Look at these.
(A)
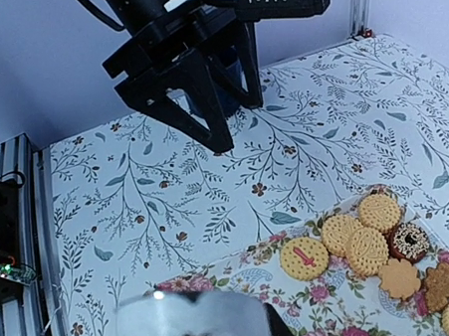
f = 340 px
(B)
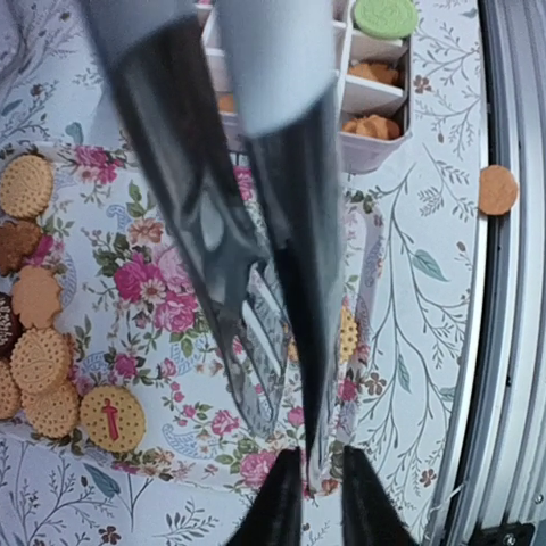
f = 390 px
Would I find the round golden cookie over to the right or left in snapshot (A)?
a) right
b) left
a
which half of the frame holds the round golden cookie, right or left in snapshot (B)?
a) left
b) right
a
